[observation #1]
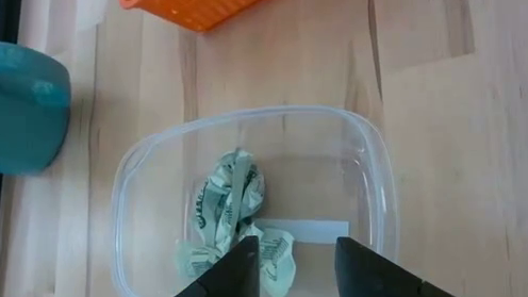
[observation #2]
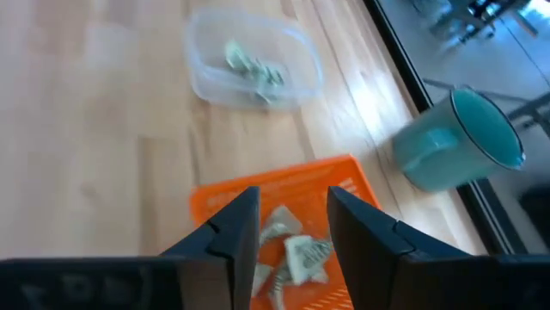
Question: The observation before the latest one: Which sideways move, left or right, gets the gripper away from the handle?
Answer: Right.

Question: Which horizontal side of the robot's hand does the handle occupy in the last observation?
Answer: Right.

